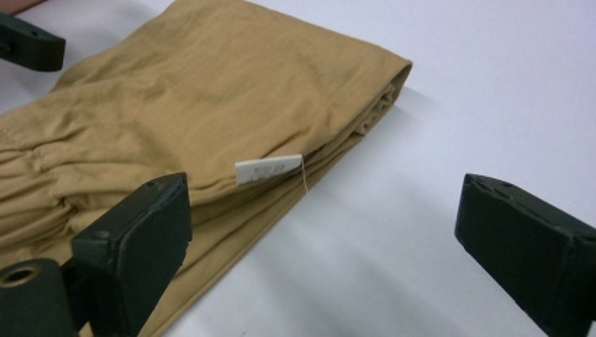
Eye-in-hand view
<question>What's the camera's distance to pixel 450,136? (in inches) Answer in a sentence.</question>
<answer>From where the picture was taken, pixel 450,136 is about 6.4 in away.</answer>
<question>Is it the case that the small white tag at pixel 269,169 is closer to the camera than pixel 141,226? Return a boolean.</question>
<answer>False</answer>
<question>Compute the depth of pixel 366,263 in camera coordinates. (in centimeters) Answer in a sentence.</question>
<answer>Along the camera's viewing axis, pixel 366,263 is 13.1 cm out.</answer>
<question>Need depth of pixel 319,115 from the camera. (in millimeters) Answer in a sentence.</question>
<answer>Relative to the camera, pixel 319,115 sits at a depth of 145 mm.</answer>
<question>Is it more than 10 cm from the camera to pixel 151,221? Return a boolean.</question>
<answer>False</answer>
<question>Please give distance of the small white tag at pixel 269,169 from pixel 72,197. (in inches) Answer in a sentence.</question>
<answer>The segment joining the small white tag at pixel 269,169 and pixel 72,197 has a length of 3.5 in.</answer>
